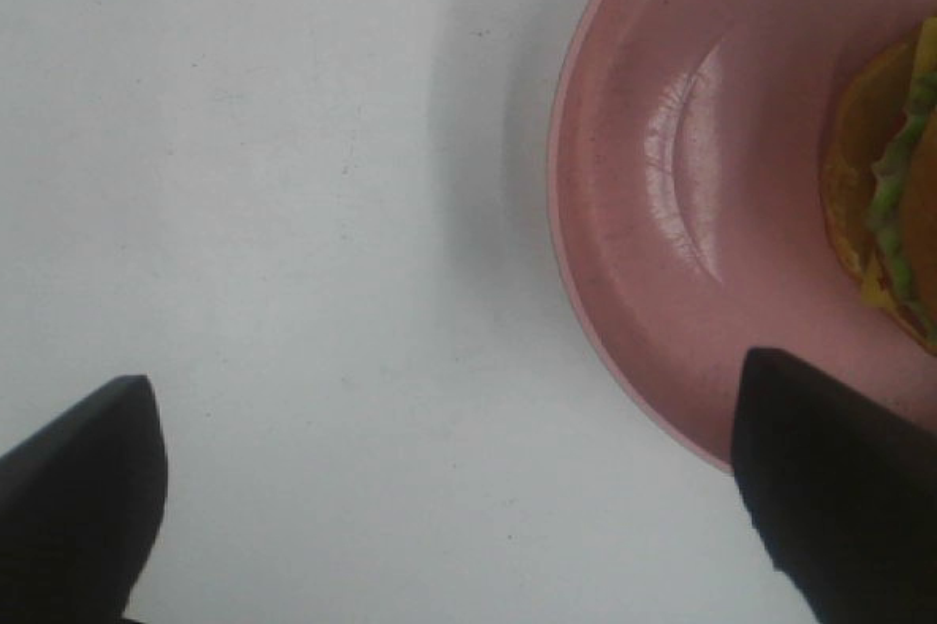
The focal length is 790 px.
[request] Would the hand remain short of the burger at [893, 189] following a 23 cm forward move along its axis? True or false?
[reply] False
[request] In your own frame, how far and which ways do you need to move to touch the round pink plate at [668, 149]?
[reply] Shift 8 cm right, 0 cm up and 14 cm forward.
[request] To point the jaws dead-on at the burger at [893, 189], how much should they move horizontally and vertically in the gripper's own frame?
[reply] Needs 12 cm right and 0 cm up to point at the burger at [893, 189].
